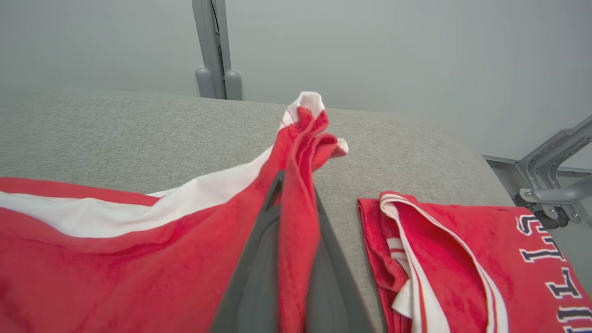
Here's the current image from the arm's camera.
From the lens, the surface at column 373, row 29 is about 18.1 inches away.
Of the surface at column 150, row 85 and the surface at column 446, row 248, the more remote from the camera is the surface at column 150, row 85.
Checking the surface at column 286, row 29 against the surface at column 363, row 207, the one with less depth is the surface at column 363, row 207.
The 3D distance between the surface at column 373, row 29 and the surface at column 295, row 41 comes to 6.4 inches.
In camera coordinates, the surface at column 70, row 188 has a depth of 7.0 inches.
